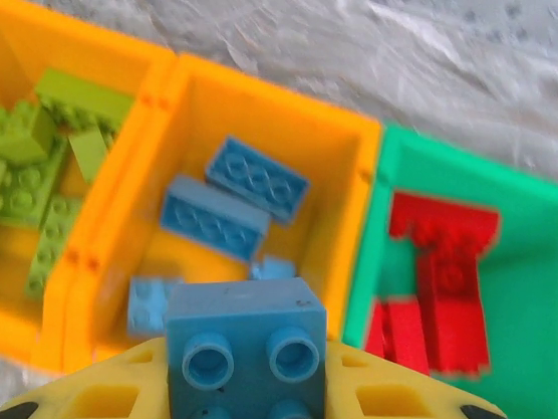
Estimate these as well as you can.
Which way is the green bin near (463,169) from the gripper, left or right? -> In this image, the green bin near (463,169) sits on the gripper's right.
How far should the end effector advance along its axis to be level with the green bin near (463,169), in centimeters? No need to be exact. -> Ignoring sideways offset, the green bin near (463,169) is ahead of the fingertips along the gripper's axis by 14 cm.
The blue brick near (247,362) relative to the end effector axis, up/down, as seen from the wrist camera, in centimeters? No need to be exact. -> To line the gripper up with the blue brick near (247,362) in its own frame, it must move 2 cm up.
